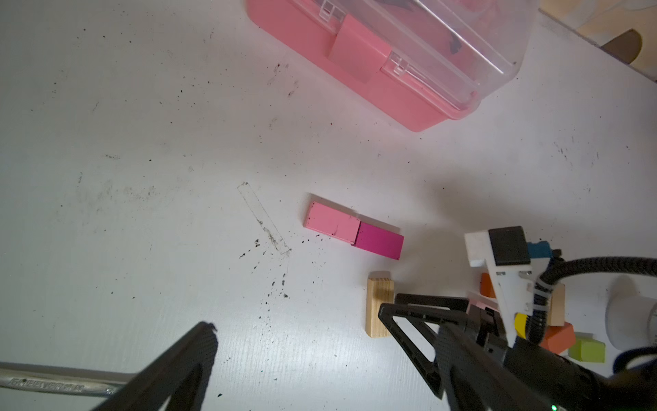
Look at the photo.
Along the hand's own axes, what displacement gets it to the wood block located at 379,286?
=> Right: 6.1 centimeters / down: 11.2 centimeters / forward: 13.7 centimeters
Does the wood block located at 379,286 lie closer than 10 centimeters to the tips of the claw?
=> Nope
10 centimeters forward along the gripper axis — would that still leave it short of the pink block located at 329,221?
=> Yep
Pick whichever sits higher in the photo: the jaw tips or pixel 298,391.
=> The jaw tips
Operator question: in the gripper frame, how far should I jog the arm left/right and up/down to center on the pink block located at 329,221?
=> Right: 0.2 centimeters / down: 4.2 centimeters
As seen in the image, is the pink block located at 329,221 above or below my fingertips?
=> Above
